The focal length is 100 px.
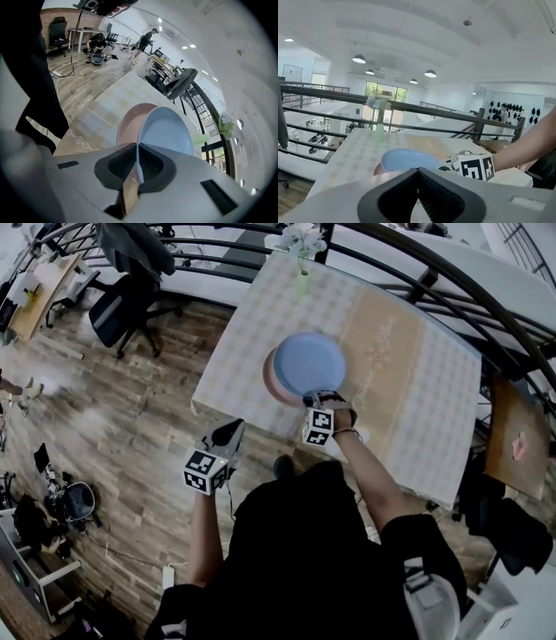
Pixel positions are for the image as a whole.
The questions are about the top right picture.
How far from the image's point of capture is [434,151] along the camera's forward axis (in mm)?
714

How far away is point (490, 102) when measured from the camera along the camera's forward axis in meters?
4.207

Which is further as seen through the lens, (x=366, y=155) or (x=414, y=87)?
(x=414, y=87)

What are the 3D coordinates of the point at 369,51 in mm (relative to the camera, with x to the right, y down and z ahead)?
(-2260, -2870, 4410)

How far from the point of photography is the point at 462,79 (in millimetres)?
4092

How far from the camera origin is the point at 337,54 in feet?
12.777

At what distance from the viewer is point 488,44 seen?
2.814 meters

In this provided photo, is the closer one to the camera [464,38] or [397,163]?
[397,163]

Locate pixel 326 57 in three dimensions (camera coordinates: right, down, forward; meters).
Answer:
(-4.255, -2.582, 3.815)

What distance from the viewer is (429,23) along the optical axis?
108.34 inches

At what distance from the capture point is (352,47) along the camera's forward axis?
4078mm

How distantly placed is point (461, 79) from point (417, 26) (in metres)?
2.658

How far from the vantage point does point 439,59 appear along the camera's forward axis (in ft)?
15.000

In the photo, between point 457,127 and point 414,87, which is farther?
point 414,87

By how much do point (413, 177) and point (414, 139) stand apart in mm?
791

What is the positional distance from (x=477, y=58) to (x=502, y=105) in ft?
7.284

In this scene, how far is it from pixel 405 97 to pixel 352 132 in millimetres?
5340
